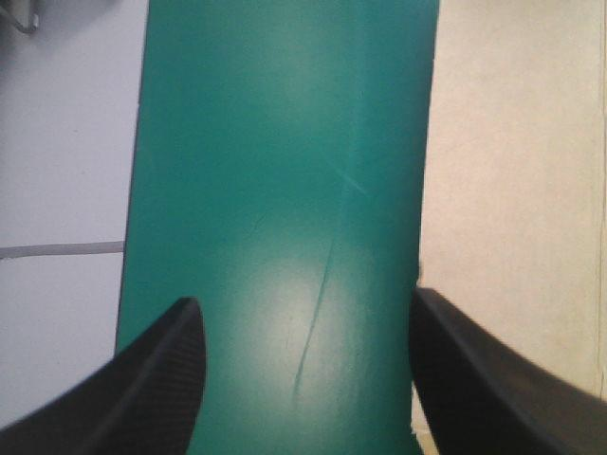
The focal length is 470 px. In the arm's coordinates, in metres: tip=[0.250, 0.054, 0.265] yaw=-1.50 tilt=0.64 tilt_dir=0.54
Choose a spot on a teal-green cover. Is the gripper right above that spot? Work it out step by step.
Teal-green cover: at (275, 210)
Where the gripper would land: (402, 307)
Gap right in the image ≈ -0.088 m
Gap up in the image ≈ 0.071 m
Image right, in the arm's axes = (cos(yaw), sin(yaw)) = (cos(-1.50), sin(-1.50)) = (0.071, -0.997)
Image up, in the arm's axes = (-sin(yaw), cos(yaw)) = (0.997, 0.071)
Move = gap right × image right + gap up × image up = -0.088 × (0.071, -0.997) + 0.071 × (0.997, 0.071) = (0.065, 0.093) m
Goal = tip + move = (0.250, 0.054) + (0.065, 0.093) = (0.315, 0.147) m
Distance to move = √(0.065² + 0.093²) = 0.113 m
Lined up (within 0.02 m)? 0.113 ≥ 0.02, so no
